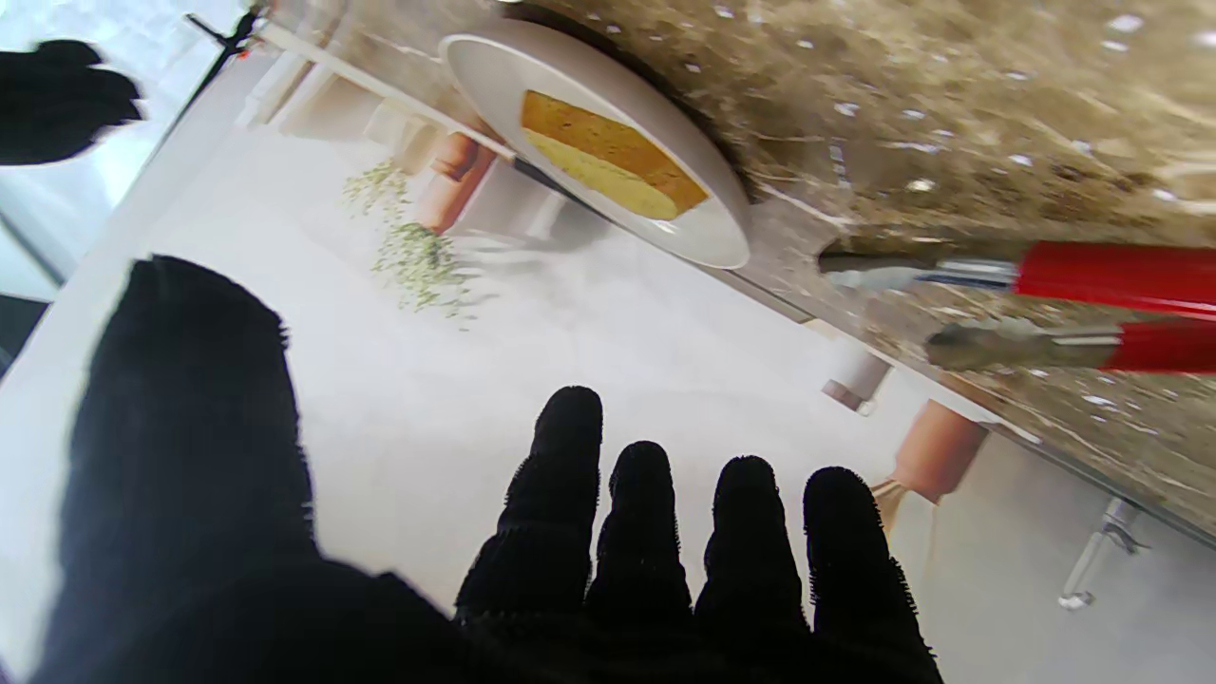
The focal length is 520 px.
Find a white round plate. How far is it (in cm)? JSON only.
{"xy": [576, 69], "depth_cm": 25.7}
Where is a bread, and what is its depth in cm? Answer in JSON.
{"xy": [605, 155], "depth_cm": 36.2}
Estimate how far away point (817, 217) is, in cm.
32.8
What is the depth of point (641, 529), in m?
0.115
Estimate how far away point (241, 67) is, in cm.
101.1
